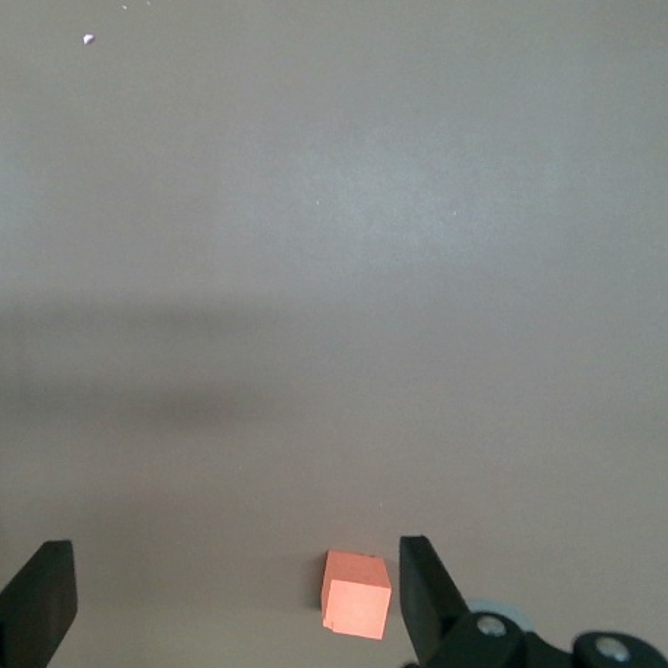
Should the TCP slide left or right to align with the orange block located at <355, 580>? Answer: right
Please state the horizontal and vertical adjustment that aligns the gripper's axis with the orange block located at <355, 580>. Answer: 0.096 metres to the right, 0.226 metres down
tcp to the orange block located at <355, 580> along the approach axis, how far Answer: 0.373 metres
